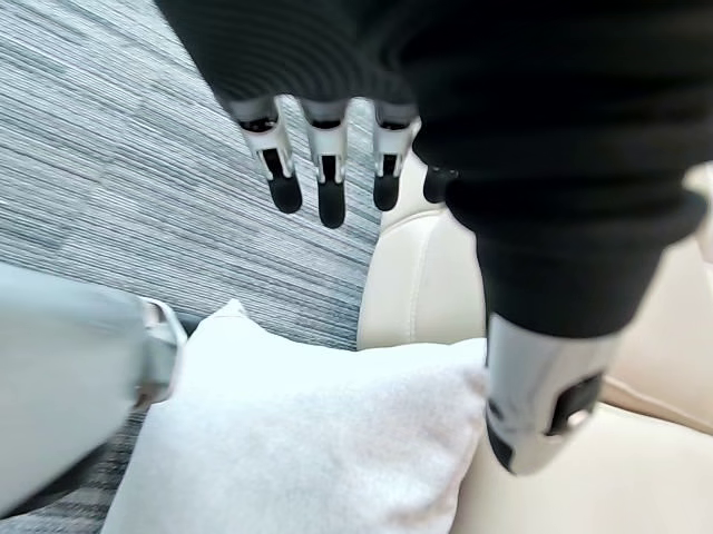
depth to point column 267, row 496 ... 0.21 m
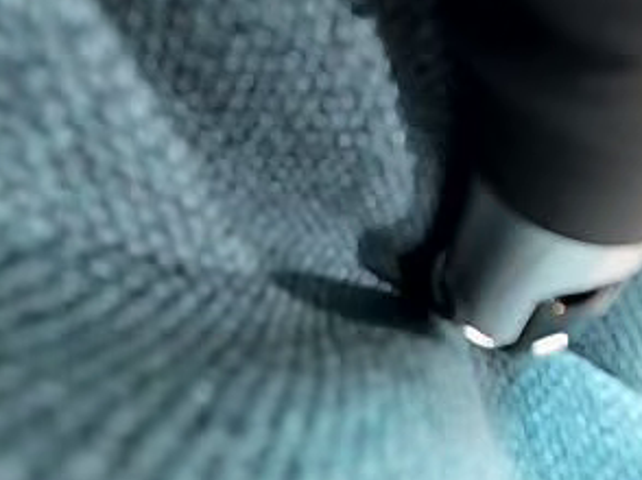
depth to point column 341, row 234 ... 0.08 m
